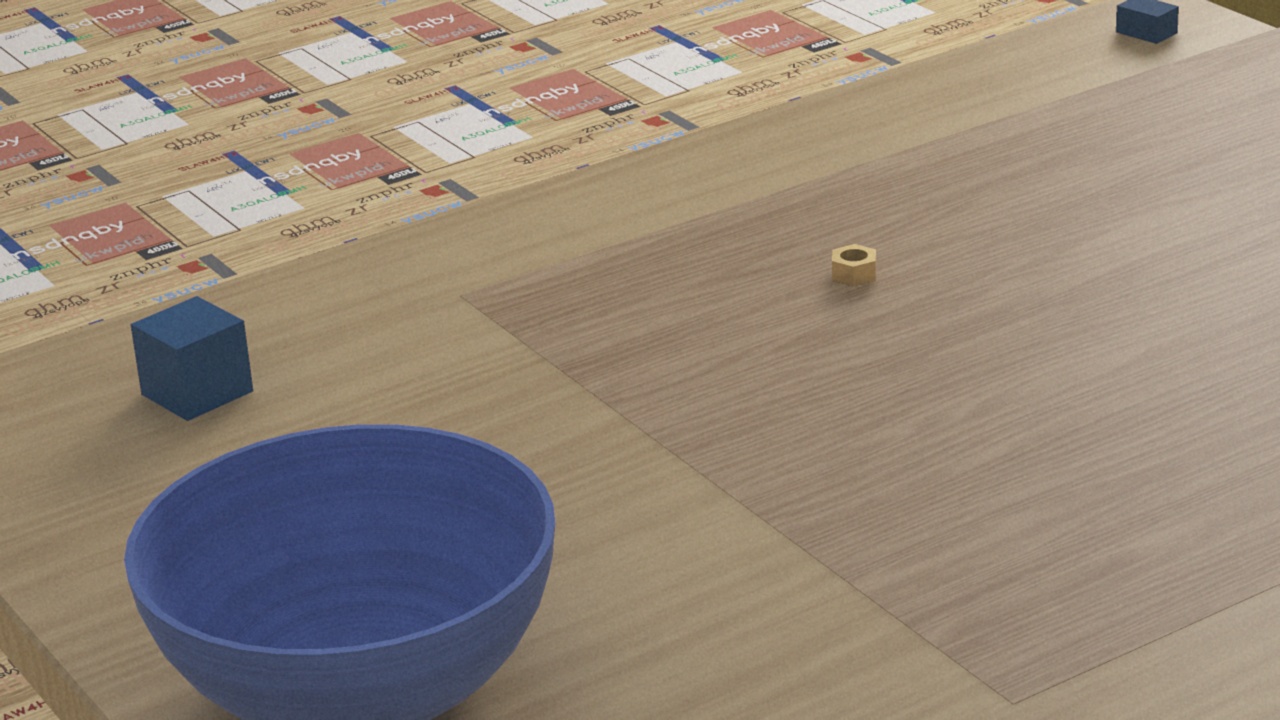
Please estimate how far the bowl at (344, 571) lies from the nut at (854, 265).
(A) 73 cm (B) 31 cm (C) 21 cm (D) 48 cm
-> B
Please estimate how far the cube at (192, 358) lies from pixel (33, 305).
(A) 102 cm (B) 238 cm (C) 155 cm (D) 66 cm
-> C
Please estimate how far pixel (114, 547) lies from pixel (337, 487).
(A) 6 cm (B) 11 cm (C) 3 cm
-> B
